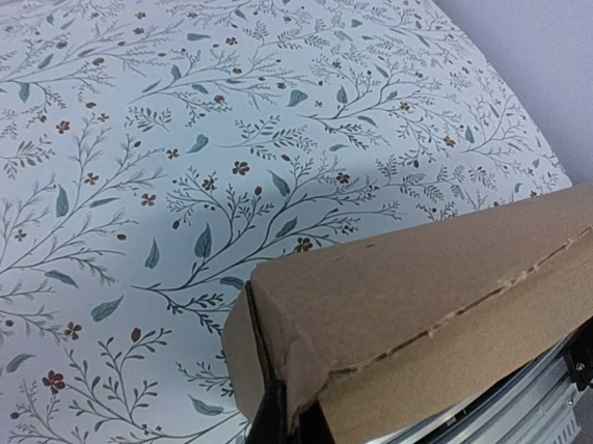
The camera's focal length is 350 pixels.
Judge whether the surface at (541,65) lies more than 40 cm away from the camera. (Y/N) -> Y
the surface at (480,85) further than 20 cm from cam
(Y/N) -> Y
Camera-wise, the surface at (50,15) or the surface at (164,268), which is closer? -> The surface at (164,268)
